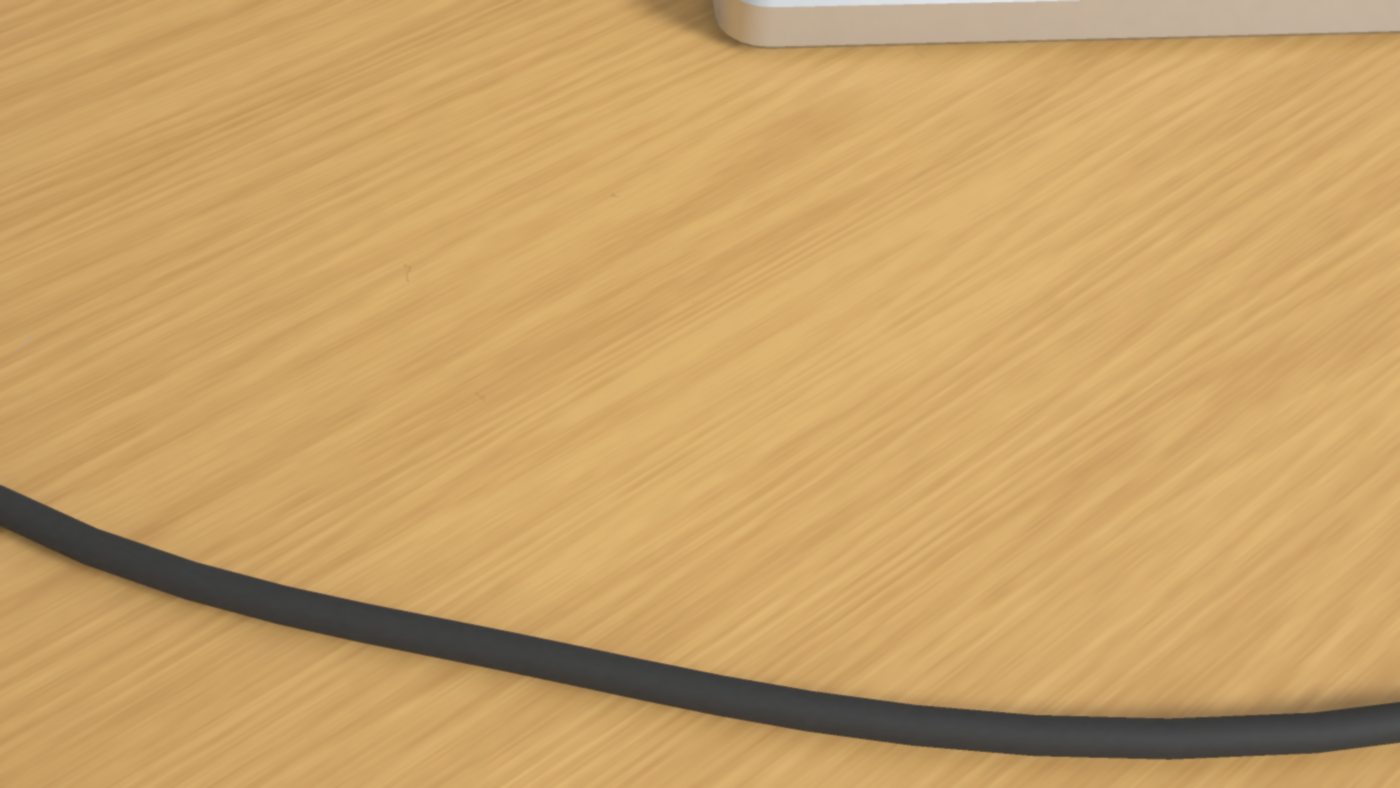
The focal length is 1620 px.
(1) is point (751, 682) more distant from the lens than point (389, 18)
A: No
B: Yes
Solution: A
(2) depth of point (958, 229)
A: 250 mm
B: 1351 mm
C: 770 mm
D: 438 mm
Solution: A
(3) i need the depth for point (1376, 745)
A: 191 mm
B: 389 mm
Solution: A
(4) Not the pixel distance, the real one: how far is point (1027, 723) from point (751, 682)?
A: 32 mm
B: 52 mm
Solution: A
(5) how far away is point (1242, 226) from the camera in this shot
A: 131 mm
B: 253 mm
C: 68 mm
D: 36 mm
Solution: B
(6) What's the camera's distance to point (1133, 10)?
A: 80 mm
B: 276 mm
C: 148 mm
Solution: B
